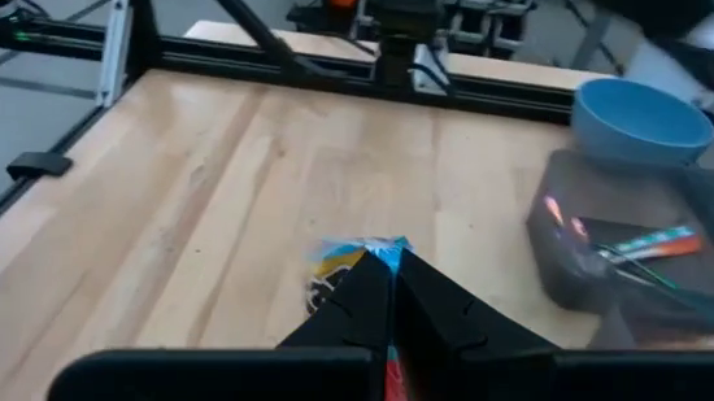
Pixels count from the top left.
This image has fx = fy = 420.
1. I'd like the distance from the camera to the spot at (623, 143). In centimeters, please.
46.8 cm
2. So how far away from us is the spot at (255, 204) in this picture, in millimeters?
436 mm
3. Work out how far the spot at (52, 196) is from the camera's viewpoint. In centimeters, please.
41.4 cm
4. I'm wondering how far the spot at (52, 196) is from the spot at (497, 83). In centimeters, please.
59.0 cm
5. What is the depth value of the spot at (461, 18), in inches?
80.0 in
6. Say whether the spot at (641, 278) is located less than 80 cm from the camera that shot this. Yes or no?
Yes
